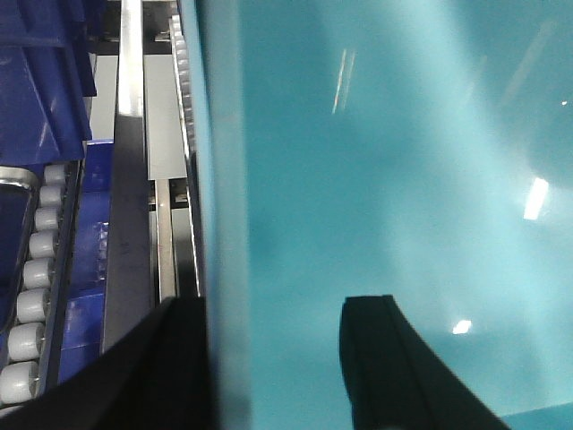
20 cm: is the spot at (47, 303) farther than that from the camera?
Yes.
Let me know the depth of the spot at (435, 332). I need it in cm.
21.7 cm.
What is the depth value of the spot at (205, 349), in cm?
9.2 cm.
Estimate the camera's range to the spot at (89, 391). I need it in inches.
2.9 in.
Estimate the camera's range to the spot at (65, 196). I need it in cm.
53.6 cm.
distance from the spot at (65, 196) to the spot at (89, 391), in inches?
20.2 in.
